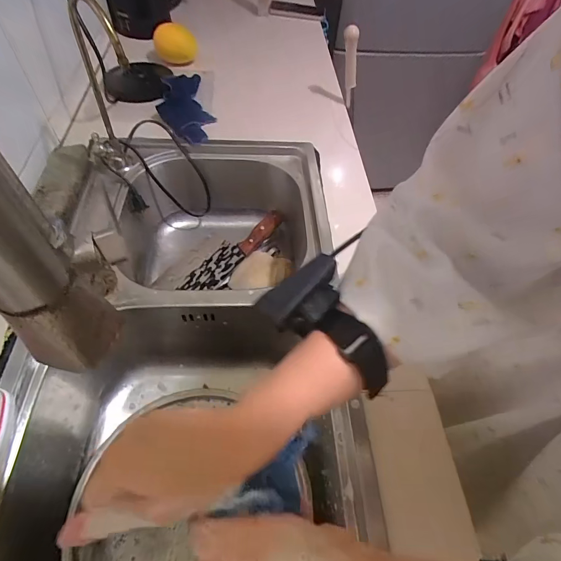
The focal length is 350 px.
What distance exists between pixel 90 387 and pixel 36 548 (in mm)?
179

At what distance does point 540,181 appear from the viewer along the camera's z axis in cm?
20.4

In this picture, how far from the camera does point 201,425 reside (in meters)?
0.235

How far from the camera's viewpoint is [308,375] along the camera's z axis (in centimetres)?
23.9

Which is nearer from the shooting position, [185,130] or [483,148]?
[483,148]

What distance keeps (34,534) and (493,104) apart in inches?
23.99

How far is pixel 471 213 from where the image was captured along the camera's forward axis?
0.745 ft

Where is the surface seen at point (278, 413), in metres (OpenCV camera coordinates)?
(-0.002, 0.089, 0.233)

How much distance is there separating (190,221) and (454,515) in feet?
2.037

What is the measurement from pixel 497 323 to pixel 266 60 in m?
1.106

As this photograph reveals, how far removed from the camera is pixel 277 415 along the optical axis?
0.233 meters

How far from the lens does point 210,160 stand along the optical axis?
2.084 ft

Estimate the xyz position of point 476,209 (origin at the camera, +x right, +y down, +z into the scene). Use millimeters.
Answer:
(126, -46, 226)

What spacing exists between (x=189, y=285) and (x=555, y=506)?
0.570 meters

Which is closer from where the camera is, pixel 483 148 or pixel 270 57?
pixel 483 148

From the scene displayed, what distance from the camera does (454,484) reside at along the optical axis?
365 mm

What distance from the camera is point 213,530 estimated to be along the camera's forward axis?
209 mm

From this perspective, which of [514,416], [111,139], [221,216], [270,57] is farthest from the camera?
[270,57]

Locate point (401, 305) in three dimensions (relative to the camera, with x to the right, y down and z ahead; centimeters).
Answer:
(8.5, 1.8, 24.3)

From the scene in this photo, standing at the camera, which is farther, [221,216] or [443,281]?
[221,216]

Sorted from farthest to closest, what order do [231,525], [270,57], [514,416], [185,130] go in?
[270,57], [185,130], [514,416], [231,525]

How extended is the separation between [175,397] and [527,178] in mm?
446

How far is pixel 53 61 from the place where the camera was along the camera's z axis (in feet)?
1.904
